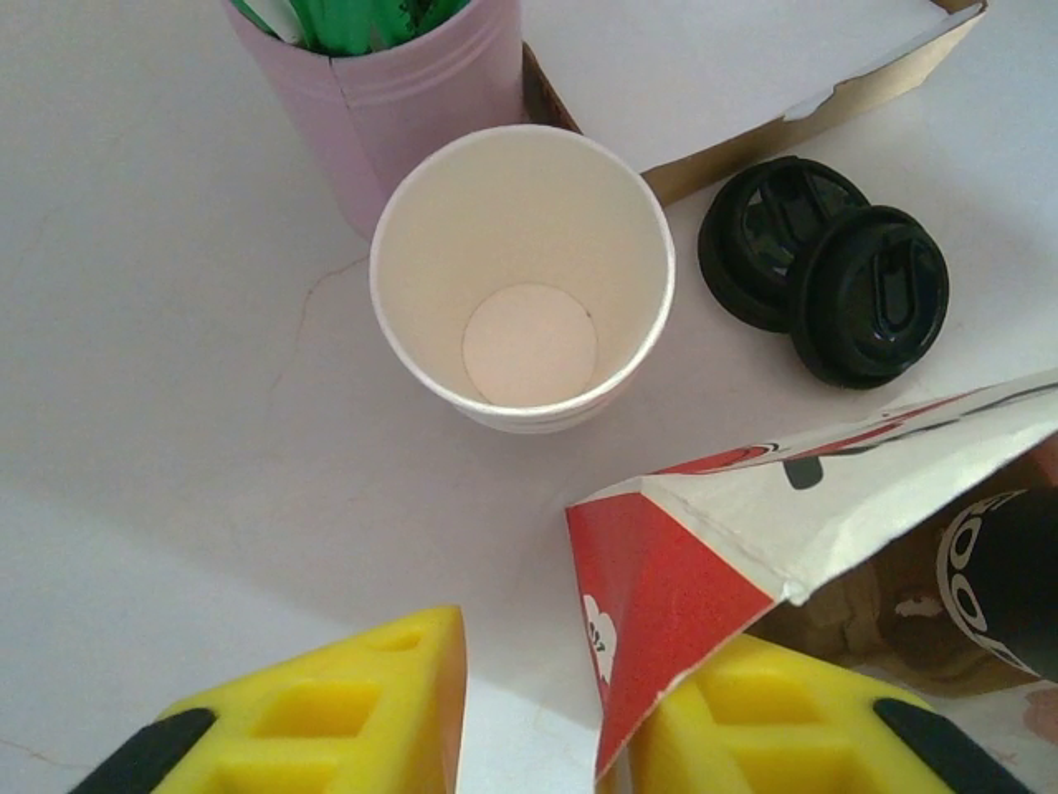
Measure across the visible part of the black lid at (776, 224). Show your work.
Physical size ~ 8.3 cm
Edge pixels: (724, 307), (815, 163)
Apparent size = sqrt((815 - 724)**2 + (307 - 163)**2) = 170 px
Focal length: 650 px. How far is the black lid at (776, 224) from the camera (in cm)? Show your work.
Distance = focal length * physical size / apparent size = 650 * 8.3 / 170 = 31.7 cm
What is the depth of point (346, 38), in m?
0.186
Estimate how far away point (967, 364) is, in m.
0.338
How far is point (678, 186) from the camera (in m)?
0.329
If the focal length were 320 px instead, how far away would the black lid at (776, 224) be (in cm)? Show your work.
Distance = focal length * physical size / apparent size = 320 * 8.3 / 170 = 15.6 cm
